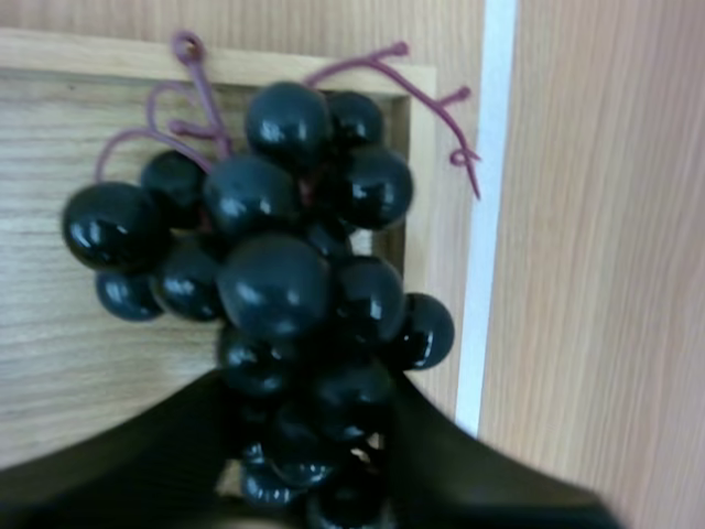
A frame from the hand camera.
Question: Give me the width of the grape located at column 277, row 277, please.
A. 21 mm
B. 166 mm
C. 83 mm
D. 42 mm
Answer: A

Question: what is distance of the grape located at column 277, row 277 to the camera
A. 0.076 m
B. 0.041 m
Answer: A

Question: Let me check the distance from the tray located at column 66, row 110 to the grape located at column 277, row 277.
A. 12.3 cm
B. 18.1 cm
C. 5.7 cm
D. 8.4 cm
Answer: D

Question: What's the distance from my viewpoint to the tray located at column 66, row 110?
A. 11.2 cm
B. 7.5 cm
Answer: A

